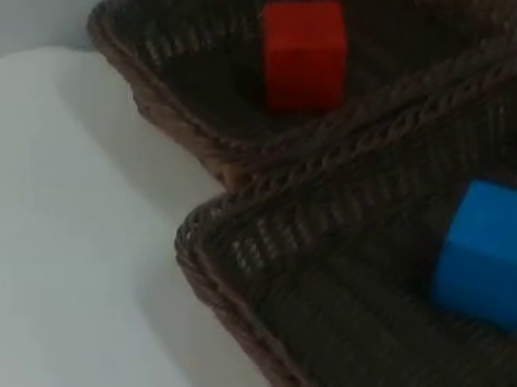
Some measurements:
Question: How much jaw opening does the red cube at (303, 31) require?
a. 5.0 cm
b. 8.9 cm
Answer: a

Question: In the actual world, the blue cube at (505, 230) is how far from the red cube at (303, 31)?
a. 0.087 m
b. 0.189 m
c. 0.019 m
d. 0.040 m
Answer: b

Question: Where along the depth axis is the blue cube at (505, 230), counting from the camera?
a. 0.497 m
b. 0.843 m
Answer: a

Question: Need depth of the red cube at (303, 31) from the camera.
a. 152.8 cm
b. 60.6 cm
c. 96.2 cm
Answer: b

